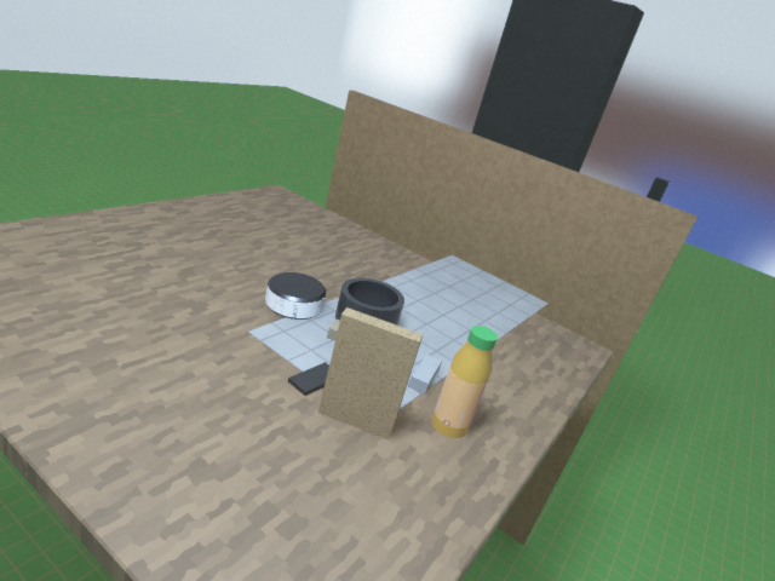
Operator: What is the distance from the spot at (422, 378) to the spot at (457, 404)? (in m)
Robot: approximately 0.086 meters
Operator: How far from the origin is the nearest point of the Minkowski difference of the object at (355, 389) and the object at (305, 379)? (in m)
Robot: approximately 0.022 meters
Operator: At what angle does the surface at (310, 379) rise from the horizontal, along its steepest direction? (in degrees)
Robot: approximately 0 degrees
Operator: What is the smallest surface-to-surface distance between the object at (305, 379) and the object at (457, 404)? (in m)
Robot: approximately 0.120 meters
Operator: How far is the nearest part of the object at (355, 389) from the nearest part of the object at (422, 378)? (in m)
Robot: approximately 0.088 meters
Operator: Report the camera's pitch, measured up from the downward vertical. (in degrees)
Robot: approximately 64 degrees
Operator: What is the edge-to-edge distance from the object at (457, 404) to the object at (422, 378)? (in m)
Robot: approximately 0.033 meters
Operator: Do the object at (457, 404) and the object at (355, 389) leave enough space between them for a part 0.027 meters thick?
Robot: yes
